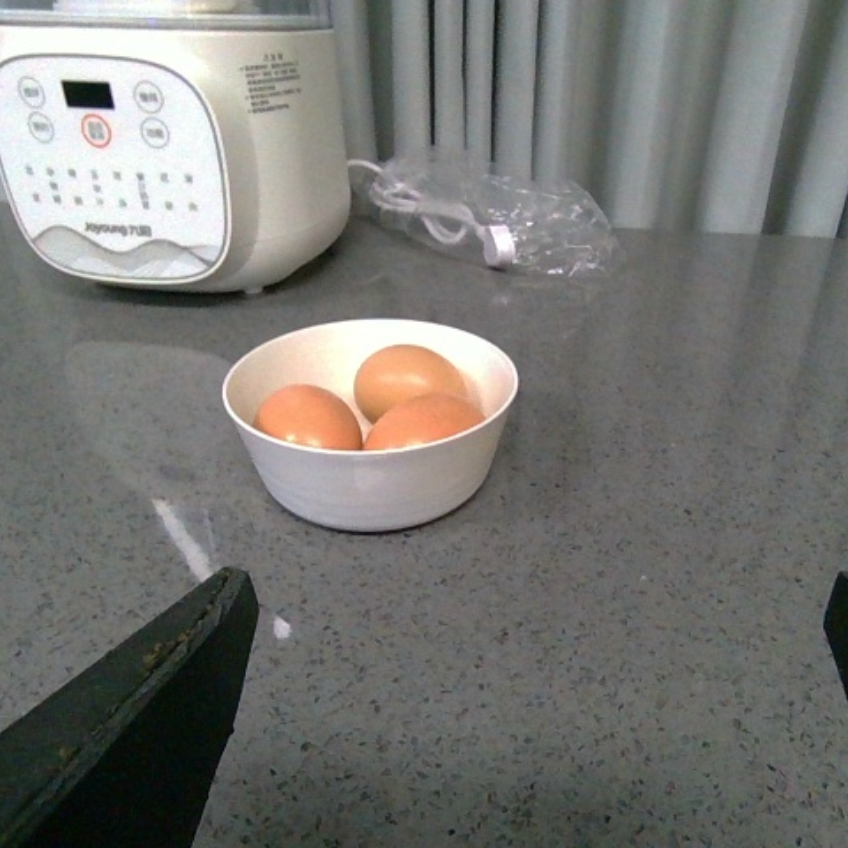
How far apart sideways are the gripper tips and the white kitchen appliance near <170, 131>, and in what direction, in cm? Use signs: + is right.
-18.3
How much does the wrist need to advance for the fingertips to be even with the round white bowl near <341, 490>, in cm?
13.2
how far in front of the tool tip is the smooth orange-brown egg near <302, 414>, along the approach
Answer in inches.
6.3
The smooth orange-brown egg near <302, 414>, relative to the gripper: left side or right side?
left
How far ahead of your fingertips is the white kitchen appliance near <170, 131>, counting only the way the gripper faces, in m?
0.360
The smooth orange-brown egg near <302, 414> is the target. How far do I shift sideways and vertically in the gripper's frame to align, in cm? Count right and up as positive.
-7.3, -5.9
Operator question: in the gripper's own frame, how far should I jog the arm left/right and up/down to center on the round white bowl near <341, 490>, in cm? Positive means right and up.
-5.5, -7.4
